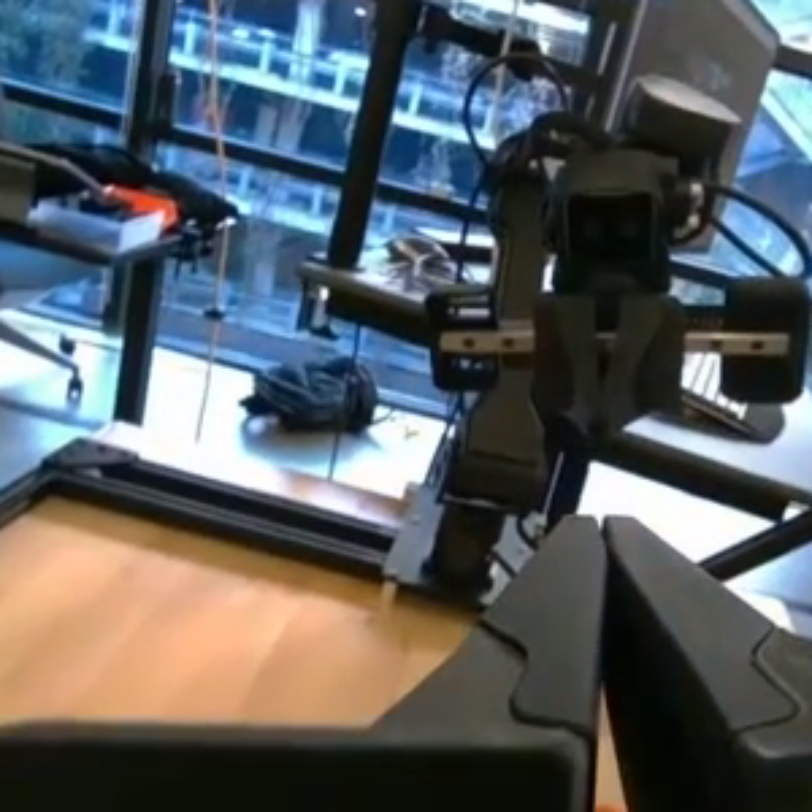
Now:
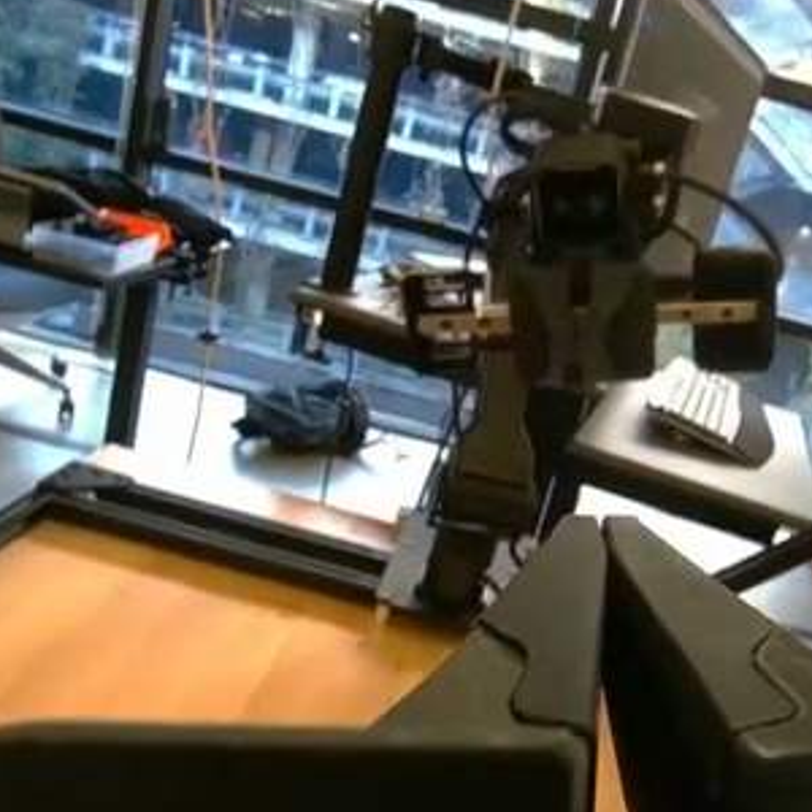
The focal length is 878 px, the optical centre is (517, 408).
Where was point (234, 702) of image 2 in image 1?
[240, 680]
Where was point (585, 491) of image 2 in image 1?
[594, 467]
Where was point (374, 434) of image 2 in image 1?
[382, 411]
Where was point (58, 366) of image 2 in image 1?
[66, 344]
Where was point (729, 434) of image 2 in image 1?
[739, 410]
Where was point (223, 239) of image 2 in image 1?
[229, 216]
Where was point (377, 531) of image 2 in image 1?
[384, 507]
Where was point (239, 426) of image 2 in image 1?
[247, 404]
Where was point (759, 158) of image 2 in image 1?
[769, 132]
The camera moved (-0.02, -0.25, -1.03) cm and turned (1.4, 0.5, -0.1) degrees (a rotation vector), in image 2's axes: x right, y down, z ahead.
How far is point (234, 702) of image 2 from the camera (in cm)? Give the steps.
Match in image 1: (240, 680)
Lens distortion: small
Corrected for the turn = (240, 680) rotated by (-1.4, -0.5, 0.1) degrees = (229, 704)
Shift in x = 229 − 234 = -5 px, too small to triangulate
Depth by eye ≈ 61.9 cm
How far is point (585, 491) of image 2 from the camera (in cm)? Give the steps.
Match in image 1: (594, 467)
Lens distortion: small
Corrected for the turn = (594, 467) rotated by (-1.4, -0.5, 0.1) degrees = (586, 489)
Shift in y = 489 − 491 = -2 px, too small to triangulate
Depth by eye ≈ 127.4 cm
